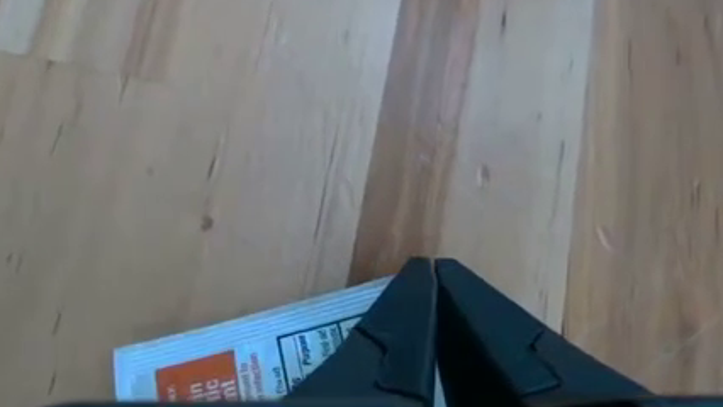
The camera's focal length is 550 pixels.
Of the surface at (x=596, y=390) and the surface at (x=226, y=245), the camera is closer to the surface at (x=596, y=390).
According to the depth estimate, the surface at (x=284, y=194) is 4.5 inches from the camera.
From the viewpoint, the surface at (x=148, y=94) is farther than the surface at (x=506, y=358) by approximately 1.9 inches.
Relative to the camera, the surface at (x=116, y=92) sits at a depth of 4.5 inches.
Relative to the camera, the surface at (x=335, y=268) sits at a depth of 4.4 inches.
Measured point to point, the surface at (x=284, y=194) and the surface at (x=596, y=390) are 2.9 inches apart.
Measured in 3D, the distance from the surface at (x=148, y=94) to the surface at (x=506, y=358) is 3.5 inches.
